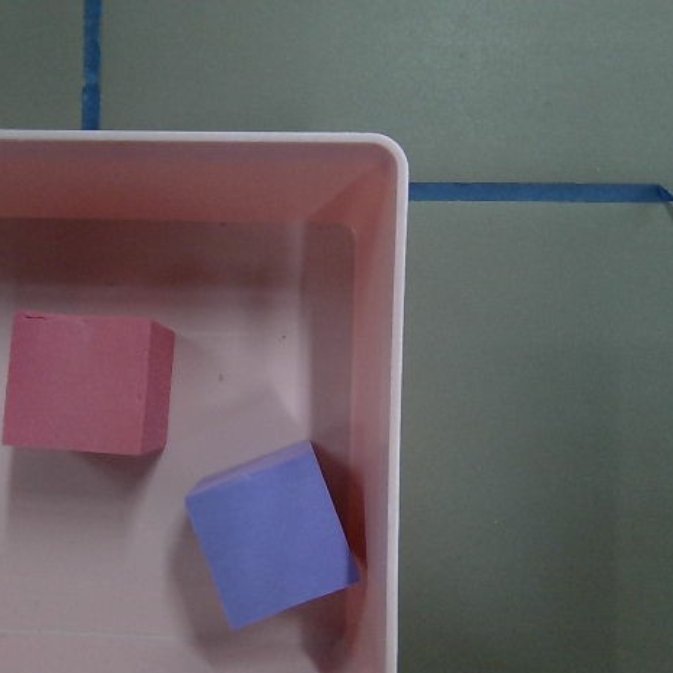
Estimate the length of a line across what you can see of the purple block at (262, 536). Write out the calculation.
Actual size ≈ 6.1 cm
Edges: (206, 558), (335, 510)
Size in the image = √((335 − 206)² + (558 − 510)²) = 138 px
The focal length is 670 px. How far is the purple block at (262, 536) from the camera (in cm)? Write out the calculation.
Depth = focal length × actual size / size in the image = 670 × 6.1 / 138 = 29.6 cm
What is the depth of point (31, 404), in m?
0.30
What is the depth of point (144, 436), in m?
0.30
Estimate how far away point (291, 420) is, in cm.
35.6
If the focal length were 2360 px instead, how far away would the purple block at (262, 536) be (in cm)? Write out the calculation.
Depth = focal length × actual size / size in the image = 2360 × 6.1 / 138 = 104.3 cm
